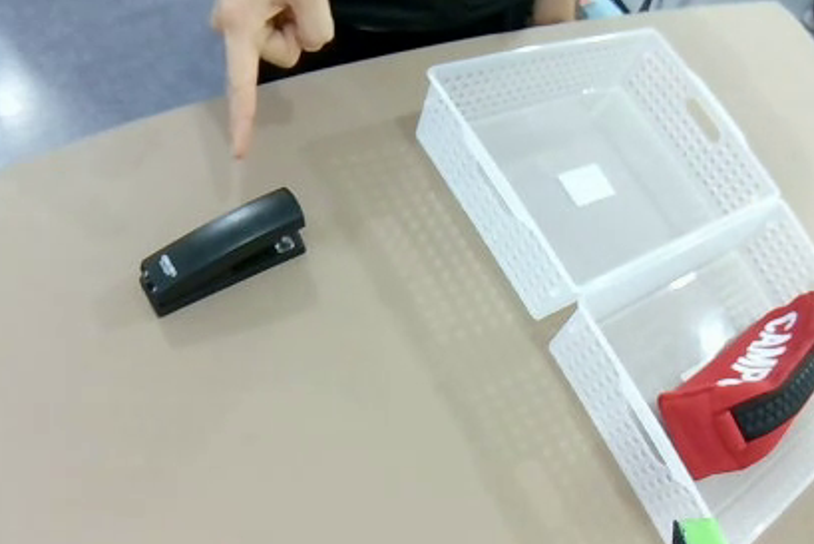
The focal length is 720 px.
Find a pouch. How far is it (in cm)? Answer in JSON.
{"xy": [759, 385], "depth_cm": 48.6}
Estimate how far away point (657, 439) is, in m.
0.466
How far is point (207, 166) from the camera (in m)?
0.534
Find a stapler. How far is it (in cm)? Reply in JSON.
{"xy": [223, 250], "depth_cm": 46.0}
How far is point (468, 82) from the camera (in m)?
0.573
